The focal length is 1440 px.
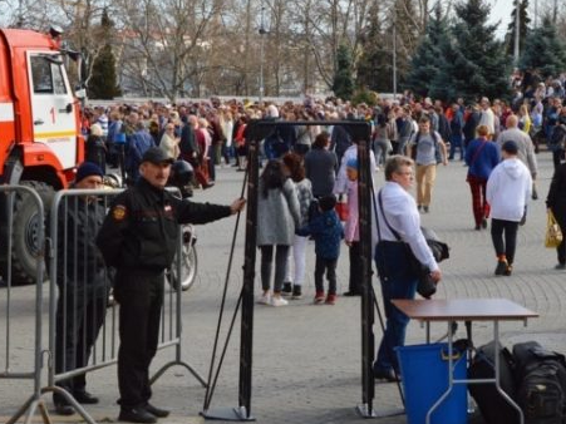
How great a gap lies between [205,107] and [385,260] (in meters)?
39.5

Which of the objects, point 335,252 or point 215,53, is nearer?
point 335,252

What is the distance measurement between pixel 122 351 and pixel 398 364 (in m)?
2.16

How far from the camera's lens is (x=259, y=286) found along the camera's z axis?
16.1 m

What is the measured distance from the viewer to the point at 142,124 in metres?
35.2

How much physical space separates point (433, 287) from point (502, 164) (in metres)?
6.93

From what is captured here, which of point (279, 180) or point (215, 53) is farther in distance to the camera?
point (215, 53)

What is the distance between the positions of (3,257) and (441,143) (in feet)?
46.8

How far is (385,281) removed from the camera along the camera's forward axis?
401 inches

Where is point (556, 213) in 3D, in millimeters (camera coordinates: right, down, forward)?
(3064, 22, 16068)

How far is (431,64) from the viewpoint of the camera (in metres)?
62.8

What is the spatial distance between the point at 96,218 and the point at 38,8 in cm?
4504

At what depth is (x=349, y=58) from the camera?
78186mm

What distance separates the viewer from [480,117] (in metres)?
37.5

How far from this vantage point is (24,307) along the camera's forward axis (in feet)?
47.0

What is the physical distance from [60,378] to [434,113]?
115 ft

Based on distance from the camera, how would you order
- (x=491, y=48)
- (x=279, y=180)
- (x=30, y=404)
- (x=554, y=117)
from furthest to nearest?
(x=491, y=48) > (x=554, y=117) > (x=279, y=180) > (x=30, y=404)

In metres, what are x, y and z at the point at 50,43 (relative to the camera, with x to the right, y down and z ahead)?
(-2.86, -2.08, 17.76)

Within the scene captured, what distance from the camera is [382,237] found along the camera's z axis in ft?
32.7

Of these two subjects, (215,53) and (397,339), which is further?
(215,53)

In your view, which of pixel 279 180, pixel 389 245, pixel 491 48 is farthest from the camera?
pixel 491 48

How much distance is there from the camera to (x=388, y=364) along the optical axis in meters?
10.2

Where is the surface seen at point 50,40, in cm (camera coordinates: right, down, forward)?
(-287, -212, 1783)
